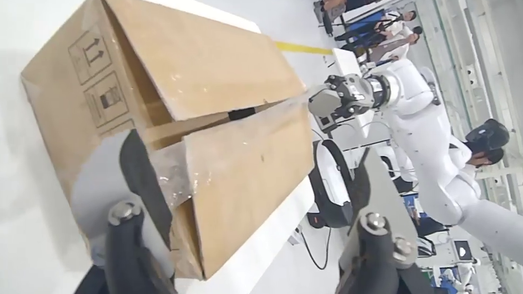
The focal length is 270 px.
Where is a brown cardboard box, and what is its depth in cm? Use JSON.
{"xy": [157, 71], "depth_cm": 19.1}
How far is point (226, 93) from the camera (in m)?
0.249
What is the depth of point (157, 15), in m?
0.226
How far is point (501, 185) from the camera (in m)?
4.784
